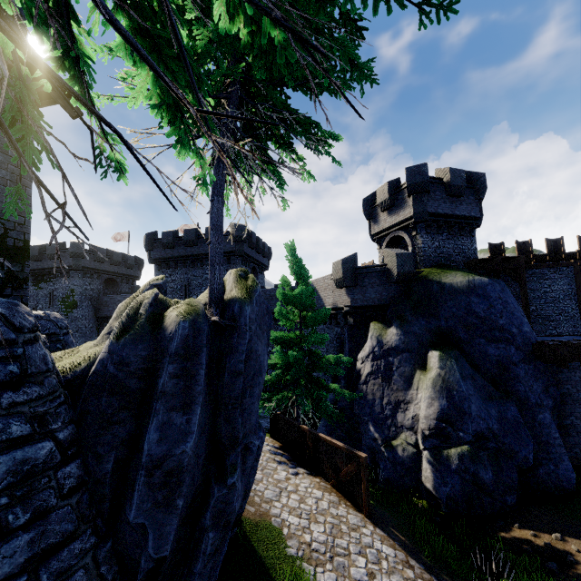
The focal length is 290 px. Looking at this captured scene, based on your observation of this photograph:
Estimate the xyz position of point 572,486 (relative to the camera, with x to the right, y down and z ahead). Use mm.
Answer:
(11742, 8150, 12102)

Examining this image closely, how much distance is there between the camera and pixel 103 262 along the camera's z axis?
36.9 m

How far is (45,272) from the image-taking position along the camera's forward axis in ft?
112

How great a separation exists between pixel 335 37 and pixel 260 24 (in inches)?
32.6

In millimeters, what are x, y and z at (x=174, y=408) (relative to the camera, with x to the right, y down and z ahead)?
(-1510, 1533, 3789)

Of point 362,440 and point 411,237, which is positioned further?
point 411,237

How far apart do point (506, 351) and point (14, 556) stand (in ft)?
58.6

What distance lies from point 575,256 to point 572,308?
414 centimetres

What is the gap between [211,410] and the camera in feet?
14.8

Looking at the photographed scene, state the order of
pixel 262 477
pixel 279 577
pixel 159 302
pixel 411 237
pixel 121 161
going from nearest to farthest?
pixel 121 161
pixel 159 302
pixel 279 577
pixel 262 477
pixel 411 237

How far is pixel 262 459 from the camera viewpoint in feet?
39.5

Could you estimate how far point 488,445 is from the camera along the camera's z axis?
12.0 meters

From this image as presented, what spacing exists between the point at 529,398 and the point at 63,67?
60.8ft

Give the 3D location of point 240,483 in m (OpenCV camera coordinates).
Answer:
(-0.83, 3.18, 4.79)

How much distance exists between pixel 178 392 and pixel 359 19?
4.59 m

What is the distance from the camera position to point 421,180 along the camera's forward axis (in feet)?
61.4

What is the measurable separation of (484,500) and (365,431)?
5.32 m

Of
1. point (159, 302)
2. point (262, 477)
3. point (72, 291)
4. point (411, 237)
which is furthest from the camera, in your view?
point (72, 291)

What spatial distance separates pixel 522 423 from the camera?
41.8ft

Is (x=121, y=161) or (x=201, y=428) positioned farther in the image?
(x=201, y=428)

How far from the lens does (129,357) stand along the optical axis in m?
4.05

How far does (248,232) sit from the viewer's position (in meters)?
32.0

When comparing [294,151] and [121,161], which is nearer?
[121,161]
